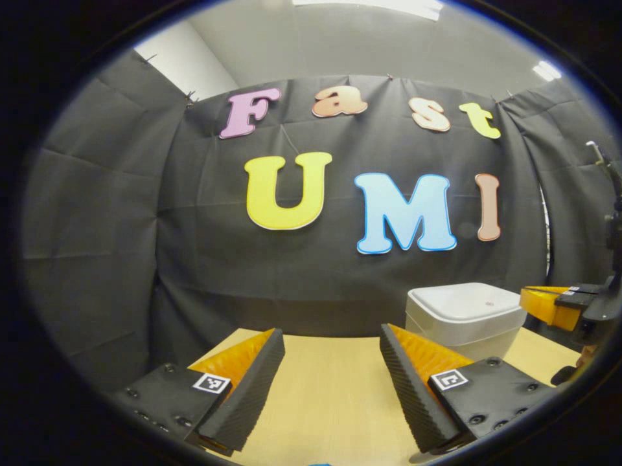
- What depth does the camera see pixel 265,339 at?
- That's 122 millimetres.
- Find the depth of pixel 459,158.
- Around 641 millimetres.
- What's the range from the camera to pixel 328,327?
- 738 millimetres, roughly.
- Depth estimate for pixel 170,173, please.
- Estimated at 814 millimetres.
